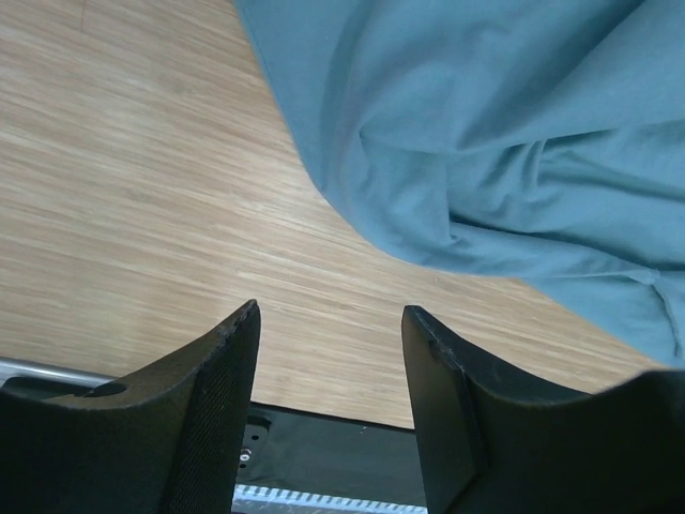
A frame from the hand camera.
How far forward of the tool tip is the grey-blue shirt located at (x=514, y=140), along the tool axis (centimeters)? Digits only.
11.3
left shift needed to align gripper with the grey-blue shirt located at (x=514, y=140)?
No.
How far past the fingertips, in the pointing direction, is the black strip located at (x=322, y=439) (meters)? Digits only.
0.036
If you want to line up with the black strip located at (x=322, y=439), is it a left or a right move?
left
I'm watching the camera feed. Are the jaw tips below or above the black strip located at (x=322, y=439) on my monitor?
Above.
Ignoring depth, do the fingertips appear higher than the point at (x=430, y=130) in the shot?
No.
